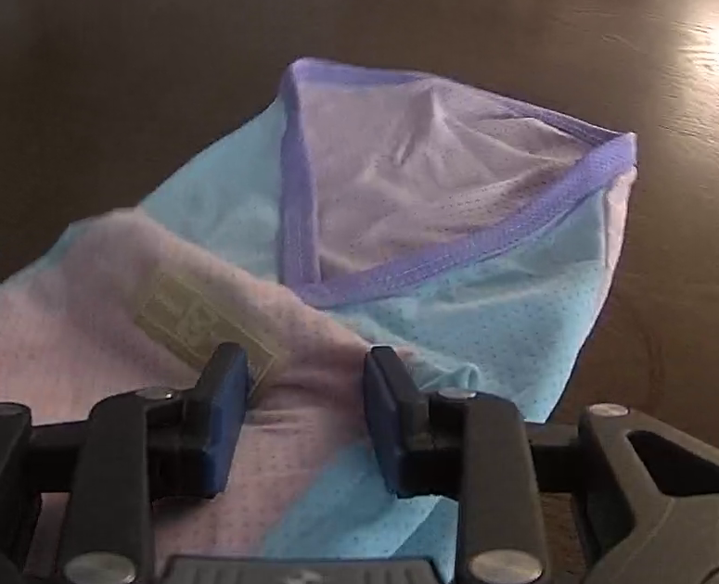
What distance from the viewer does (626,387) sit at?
178 millimetres

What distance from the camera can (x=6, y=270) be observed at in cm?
22.2

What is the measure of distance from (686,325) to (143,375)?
152 millimetres

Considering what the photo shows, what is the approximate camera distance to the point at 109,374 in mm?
159

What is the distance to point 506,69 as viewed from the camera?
0.31 metres

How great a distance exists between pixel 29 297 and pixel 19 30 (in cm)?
31.4

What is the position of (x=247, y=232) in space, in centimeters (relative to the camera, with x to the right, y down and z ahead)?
(-3.7, -1.9, 22.6)

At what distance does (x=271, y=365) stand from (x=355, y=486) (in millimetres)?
33

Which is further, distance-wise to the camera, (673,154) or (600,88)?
(600,88)

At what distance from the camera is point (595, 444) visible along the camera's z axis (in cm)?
8.5

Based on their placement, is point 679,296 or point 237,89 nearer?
point 679,296

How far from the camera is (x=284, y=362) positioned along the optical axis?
0.500 ft

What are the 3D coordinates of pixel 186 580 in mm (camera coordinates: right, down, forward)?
(-15, 27, 59)

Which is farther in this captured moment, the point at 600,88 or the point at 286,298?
the point at 600,88

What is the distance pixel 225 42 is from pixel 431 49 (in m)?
0.11

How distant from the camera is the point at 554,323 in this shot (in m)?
0.18

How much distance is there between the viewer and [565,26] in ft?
1.13
